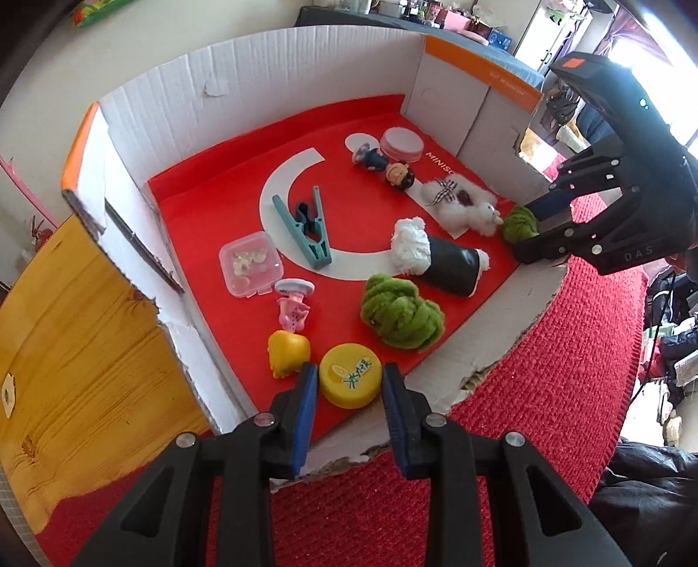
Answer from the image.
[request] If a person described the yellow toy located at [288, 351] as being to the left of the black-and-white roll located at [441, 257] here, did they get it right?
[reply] yes
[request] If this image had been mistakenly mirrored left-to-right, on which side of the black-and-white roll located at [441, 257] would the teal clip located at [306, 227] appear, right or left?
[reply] right
